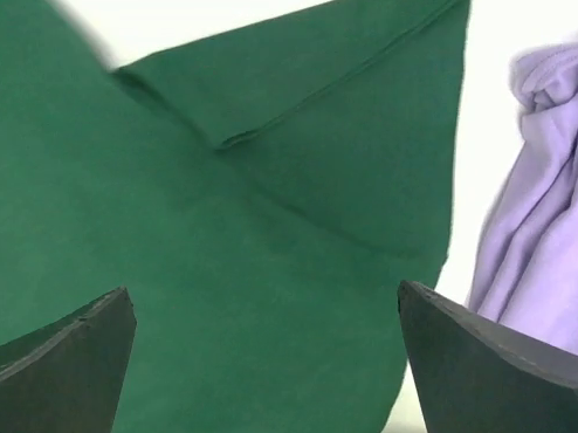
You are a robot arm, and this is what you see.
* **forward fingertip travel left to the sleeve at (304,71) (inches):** 6.3
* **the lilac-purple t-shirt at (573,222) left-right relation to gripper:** right
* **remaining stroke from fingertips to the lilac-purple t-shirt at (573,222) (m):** 0.082
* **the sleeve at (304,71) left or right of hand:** right
